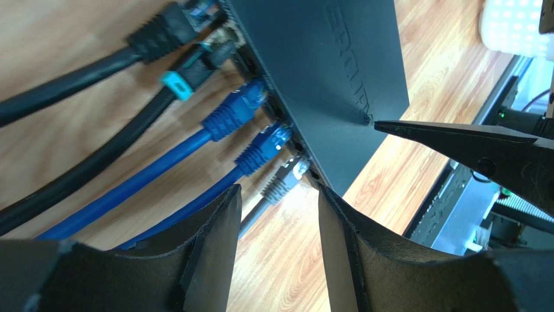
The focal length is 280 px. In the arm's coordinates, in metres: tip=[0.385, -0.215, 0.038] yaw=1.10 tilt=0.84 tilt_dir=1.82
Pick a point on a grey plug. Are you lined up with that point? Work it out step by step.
Grey plug: at (285, 183)
Going straight down, the gripper lands at: (249, 177)
Offset right in the picture ≈ 0.014 m
Offset up in the picture ≈ -0.002 m
Picture right, in the arm's axes = (cos(yaw), sin(yaw)) = (cos(1.10), sin(1.10)) = (0.454, 0.891)
Picture up, in the arm's axes = (-sin(yaw), cos(yaw)) = (-0.891, 0.454)
Move = offset right × picture right + offset up × picture up = 0.014 × (0.454, 0.891) + (-0.002) × (-0.891, 0.454) = (0.008, 0.012) m
Goal = tip + move = (0.385, -0.215) + (0.008, 0.012) = (0.393, -0.203) m
Length of the move = √(0.008² + 0.012²) = 0.014 m
Lined up (within 0.02 m)? 0.014 < 0.02, so yes
